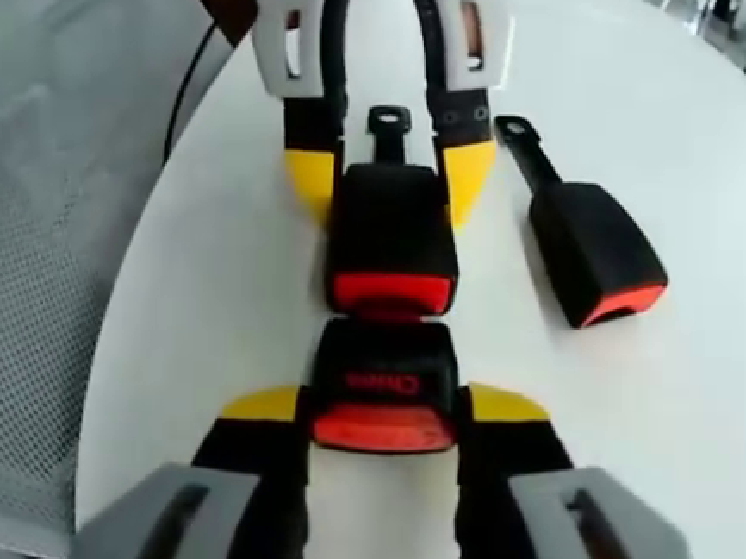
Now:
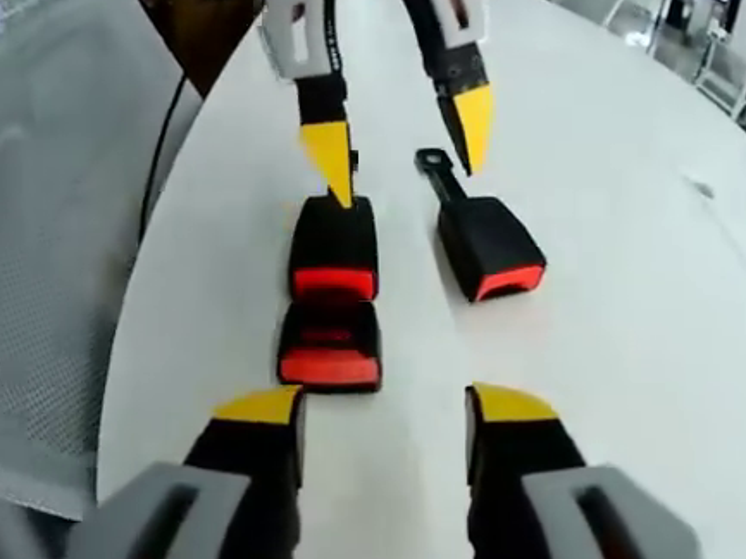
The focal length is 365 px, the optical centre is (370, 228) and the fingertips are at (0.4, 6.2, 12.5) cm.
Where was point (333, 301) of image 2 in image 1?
[390, 316]
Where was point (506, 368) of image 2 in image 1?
[614, 409]
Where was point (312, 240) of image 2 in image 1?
[355, 233]
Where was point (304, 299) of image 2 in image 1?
[348, 311]
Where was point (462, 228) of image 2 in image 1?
[566, 224]
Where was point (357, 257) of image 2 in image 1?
[421, 257]
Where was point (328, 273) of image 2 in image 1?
[381, 279]
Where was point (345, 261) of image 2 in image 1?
[404, 263]
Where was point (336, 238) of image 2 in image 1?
[391, 229]
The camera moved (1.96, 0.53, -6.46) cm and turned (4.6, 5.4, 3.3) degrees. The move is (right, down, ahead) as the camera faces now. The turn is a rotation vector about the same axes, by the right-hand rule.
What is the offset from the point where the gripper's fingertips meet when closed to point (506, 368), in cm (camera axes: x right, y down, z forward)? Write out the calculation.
Same point in image 1: (614, 409)
Lens distortion: too large to triangulate
Depth ~ 18.4 cm
Right of the camera ~ 7.6 cm
Down from the camera ~ 7.8 cm
Offset = (right, down, depth) - fingertips = (7.6, 7.8, 18.4) - (0.4, 6.2, 12.5) = (7.2, 1.6, 5.9) cm
Is that point where the fingertips would close? no
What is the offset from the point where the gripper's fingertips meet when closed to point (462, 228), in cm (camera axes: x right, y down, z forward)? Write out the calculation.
Same point in image 1: (566, 224)
Lens distortion: too large to triangulate
Depth ~ 22.0 cm
Right of the camera ~ 5.7 cm
Down from the camera ~ 0.0 cm
Offset = (right, down, depth) - fingertips = (5.7, 0.0, 22.0) - (0.4, 6.2, 12.5) = (5.3, -6.2, 9.5) cm
Is that point where the fingertips would close? no
